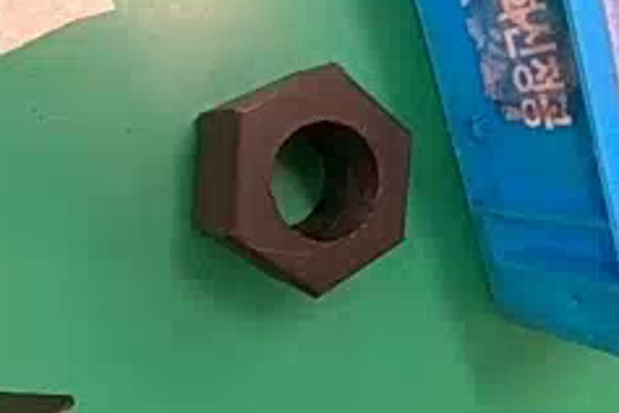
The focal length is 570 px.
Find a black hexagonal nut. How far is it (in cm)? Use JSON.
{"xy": [314, 108], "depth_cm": 23.1}
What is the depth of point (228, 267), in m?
0.267
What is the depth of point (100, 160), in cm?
23.7
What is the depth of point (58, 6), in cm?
22.7
